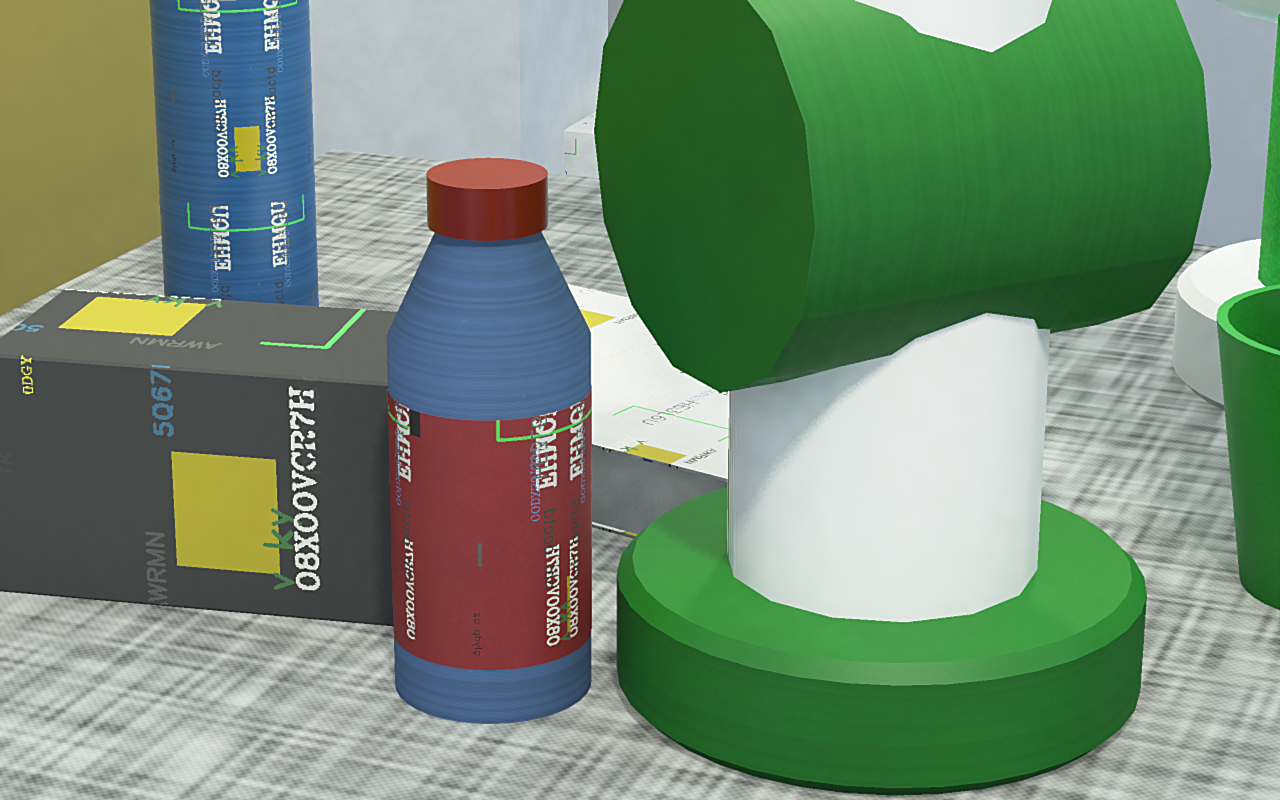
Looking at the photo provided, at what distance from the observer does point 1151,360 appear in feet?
3.35

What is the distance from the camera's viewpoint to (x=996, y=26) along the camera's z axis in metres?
0.68

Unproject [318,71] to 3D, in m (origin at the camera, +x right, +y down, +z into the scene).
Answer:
(-0.402, -0.411, 3.673)

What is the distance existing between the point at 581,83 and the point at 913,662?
3.10m

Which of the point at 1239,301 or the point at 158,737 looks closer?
the point at 158,737

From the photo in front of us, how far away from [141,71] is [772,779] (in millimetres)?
682

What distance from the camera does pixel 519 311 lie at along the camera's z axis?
716 millimetres

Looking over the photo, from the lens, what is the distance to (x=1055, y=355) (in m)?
1.03

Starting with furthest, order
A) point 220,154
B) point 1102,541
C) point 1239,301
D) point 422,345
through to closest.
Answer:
1. point 220,154
2. point 1239,301
3. point 1102,541
4. point 422,345

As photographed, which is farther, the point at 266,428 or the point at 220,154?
the point at 220,154

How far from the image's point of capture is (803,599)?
72.6 centimetres

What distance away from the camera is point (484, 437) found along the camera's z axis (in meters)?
0.72

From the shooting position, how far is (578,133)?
3.72 metres

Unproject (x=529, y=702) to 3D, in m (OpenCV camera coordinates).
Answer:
(-0.028, 0.077, 0.745)

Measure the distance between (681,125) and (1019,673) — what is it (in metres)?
0.15

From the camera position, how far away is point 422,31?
3.60 meters

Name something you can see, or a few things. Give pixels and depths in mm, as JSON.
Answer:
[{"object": "box", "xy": [198, 455], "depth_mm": 796}]

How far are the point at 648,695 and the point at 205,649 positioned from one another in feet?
0.43
